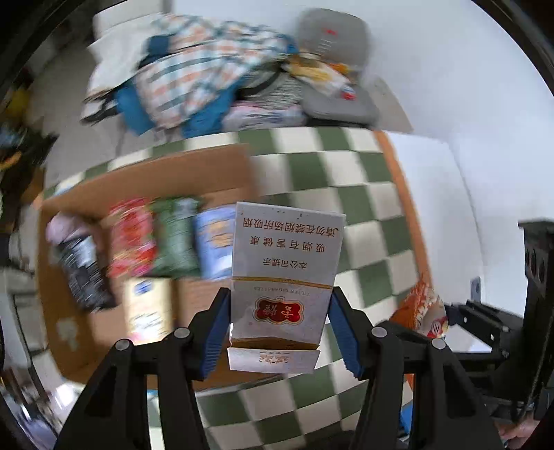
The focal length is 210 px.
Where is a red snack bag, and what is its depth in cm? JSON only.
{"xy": [133, 244], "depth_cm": 25.3}
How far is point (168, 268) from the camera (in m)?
0.26
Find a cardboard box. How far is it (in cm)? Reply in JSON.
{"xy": [218, 174], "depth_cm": 26.4}
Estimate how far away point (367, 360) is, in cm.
6.1
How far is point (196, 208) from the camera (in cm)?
28.2
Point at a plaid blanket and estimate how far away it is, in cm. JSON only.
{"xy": [166, 83], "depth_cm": 54.5}
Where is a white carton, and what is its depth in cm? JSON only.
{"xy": [285, 250], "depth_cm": 10.6}
